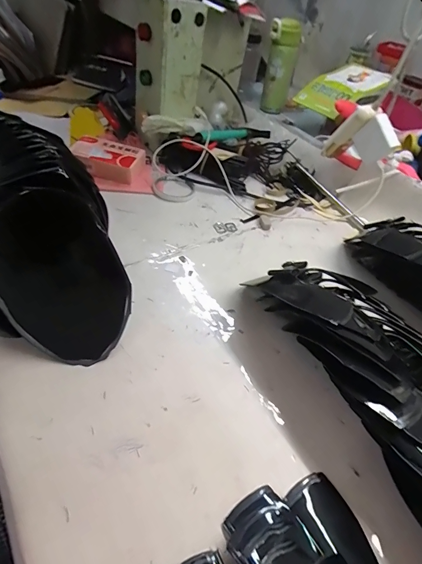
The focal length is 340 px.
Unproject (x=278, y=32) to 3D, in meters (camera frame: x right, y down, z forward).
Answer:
(0.159, -0.583, 0.792)

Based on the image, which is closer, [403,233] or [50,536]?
[50,536]

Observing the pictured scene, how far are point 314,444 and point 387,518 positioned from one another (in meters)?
0.089

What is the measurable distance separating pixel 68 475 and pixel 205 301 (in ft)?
0.878

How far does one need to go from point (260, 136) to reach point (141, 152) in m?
0.296

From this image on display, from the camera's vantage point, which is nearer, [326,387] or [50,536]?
[50,536]

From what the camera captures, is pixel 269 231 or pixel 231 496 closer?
pixel 231 496

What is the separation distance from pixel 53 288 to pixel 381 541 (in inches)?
17.85

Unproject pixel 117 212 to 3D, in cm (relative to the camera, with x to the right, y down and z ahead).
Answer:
(-17.2, -12.7, 62.3)

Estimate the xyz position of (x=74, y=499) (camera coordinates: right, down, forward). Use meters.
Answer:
(-0.126, 0.200, 0.312)

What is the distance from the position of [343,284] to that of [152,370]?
0.939 feet

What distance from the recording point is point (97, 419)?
1.193 ft

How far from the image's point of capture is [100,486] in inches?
12.68

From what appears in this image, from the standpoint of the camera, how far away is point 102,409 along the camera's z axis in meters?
0.372

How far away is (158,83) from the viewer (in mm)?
678

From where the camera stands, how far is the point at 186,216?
0.631 m

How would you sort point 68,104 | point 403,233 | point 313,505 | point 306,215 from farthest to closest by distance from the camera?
point 68,104, point 306,215, point 403,233, point 313,505

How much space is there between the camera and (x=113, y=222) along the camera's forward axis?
0.603 m

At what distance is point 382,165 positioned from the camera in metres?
0.629

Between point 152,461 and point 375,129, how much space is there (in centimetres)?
64.4

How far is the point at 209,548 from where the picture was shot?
297 mm

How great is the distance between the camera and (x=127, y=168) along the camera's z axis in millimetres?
679

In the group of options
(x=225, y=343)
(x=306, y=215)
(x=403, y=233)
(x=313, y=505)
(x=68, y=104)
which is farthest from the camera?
(x=68, y=104)
